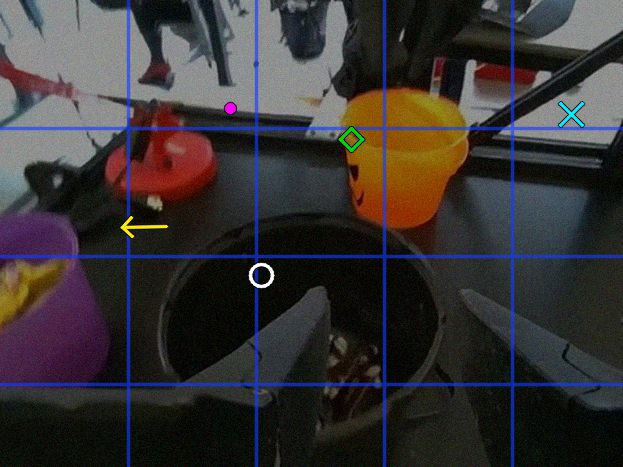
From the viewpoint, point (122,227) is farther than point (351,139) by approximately 8.0 centimetres.
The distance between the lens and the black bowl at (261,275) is 34.3 centimetres.
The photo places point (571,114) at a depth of 230.4 centimetres.
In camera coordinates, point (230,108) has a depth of 72.2 centimetres.
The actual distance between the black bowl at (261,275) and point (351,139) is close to 19.5 centimetres.
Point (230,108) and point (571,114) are 231.9 centimetres apart.
